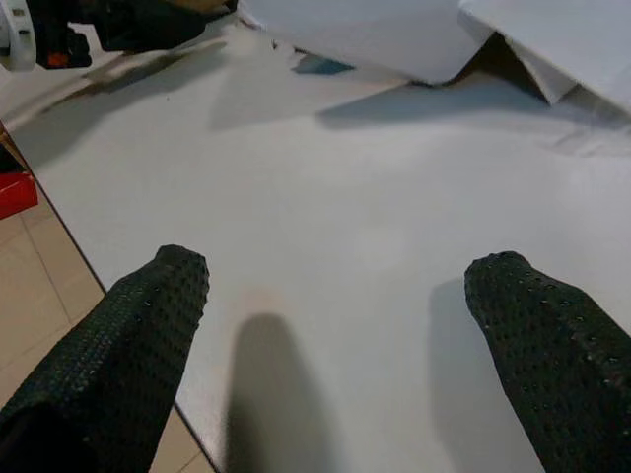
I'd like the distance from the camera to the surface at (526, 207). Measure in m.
0.121 m

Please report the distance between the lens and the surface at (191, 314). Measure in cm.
8.8 cm

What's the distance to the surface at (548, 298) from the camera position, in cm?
6.8 cm

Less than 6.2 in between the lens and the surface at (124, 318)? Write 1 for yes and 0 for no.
1

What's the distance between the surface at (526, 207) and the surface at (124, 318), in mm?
113 mm

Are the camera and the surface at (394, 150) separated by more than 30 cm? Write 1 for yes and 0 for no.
0

